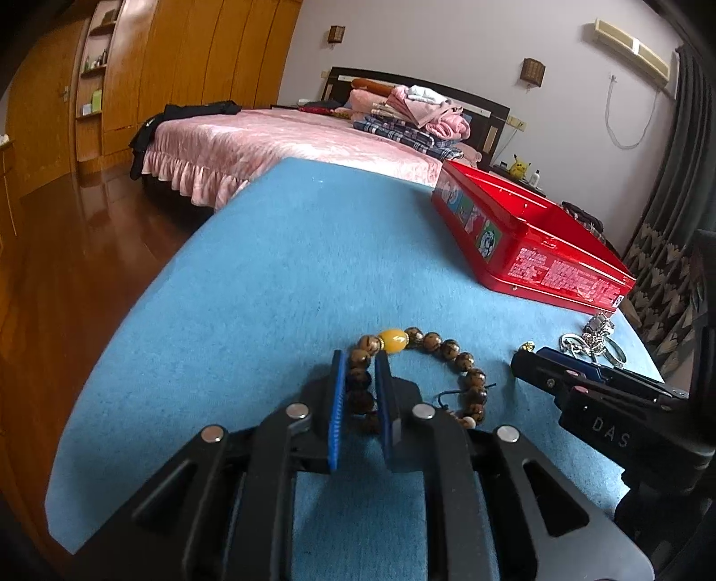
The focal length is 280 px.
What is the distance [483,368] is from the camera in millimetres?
152

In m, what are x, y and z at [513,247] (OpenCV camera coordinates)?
(0.125, -0.038, 0.198)

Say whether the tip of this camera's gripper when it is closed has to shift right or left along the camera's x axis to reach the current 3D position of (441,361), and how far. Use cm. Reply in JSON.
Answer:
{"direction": "right", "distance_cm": 4.7}

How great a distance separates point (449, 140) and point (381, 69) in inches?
68.48

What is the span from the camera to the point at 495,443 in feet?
0.20

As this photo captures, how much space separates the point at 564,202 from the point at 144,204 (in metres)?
3.19

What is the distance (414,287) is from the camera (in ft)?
0.66

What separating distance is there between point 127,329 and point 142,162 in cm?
177.0

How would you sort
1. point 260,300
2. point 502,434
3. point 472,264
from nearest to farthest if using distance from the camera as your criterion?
1. point 502,434
2. point 260,300
3. point 472,264

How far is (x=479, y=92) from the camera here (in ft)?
5.90

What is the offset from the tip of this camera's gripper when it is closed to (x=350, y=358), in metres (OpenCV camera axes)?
(-0.005, -0.003, 0.001)

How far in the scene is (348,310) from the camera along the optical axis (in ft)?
0.54

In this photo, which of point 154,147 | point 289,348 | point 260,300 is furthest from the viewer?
point 154,147

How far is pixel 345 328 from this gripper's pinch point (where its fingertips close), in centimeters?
2.9

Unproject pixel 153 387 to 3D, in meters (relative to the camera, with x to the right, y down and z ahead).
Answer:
(-0.095, 0.043, 0.095)

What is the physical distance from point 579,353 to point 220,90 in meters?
3.56

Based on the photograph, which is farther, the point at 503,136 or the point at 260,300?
the point at 503,136

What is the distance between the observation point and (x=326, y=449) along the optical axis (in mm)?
64

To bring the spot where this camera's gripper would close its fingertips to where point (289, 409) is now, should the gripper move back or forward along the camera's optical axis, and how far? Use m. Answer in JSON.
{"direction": "back", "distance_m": 0.056}

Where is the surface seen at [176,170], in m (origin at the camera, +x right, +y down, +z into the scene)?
(-0.825, -0.553, 0.944)

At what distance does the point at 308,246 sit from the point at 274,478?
18.2cm

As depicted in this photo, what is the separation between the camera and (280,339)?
0.14 meters

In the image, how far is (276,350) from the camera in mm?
132

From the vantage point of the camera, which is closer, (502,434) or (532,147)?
(502,434)

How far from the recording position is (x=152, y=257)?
38.98 inches

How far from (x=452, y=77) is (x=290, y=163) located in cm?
248.7

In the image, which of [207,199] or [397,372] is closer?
[397,372]
